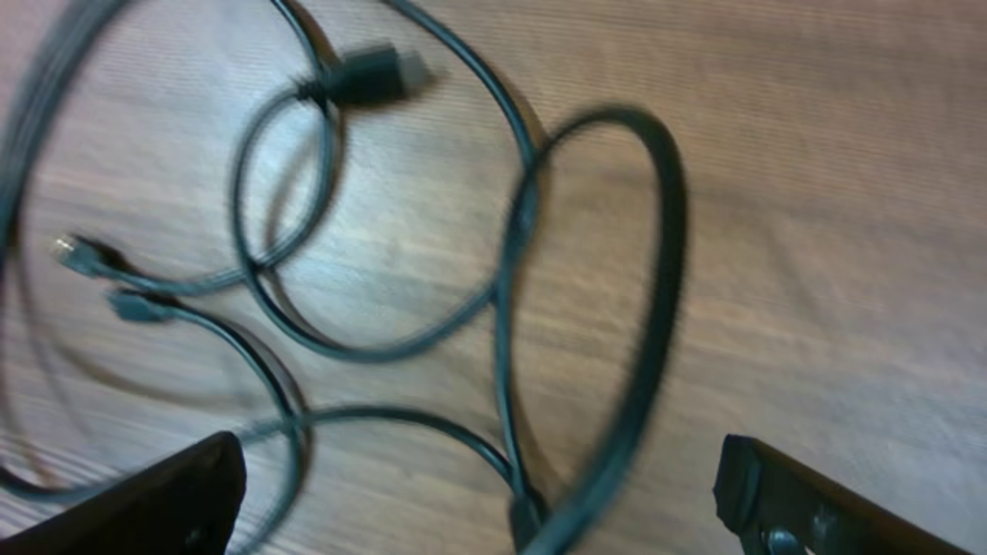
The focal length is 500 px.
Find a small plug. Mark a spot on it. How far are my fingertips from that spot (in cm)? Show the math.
Where the fingertips would meet: pixel (487, 459), depth ≈ 9.5 cm
Small plug: pixel (139, 307), depth ≈ 22.0 cm
Ahead = object depth - fingertip depth = 22.0 - 9.5 = 12.5 cm
Right of the fingertips ≈ -15.5 cm
Down from the fingertips ≈ -2.1 cm
Straight-line distance = √(ahead² + right² + down²) = √(12.5² + (-15.5)² + (-2.1)²) = 20.0 cm
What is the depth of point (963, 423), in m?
0.171
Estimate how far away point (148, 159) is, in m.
0.230
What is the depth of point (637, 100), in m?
0.192
